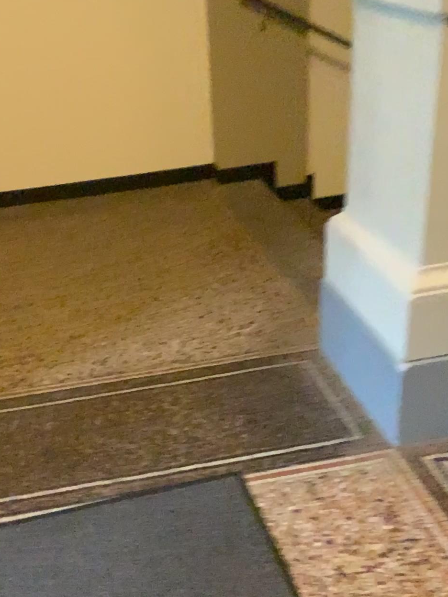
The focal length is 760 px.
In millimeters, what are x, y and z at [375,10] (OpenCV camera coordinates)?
(425, -811, 2258)

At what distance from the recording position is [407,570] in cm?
185

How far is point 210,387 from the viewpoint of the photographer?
264 centimetres

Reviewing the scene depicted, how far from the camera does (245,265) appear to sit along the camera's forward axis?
11.7ft

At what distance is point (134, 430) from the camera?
2438 millimetres

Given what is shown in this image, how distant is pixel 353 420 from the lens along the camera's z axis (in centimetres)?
241

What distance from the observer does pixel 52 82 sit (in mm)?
4302

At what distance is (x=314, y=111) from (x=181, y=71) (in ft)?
2.74

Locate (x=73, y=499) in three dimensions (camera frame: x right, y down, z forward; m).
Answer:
(-0.43, 0.58, 2.14)

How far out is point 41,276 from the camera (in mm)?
3604

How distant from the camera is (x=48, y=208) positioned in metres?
4.42

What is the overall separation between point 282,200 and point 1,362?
2.02 metres

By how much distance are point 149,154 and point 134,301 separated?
1.60 metres

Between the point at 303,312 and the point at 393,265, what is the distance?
0.89m

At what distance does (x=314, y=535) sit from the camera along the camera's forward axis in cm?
197

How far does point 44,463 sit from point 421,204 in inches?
52.3

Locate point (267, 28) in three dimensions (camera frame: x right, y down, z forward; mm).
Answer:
(235, -1481, 4350)

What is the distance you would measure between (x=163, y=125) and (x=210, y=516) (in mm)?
3011
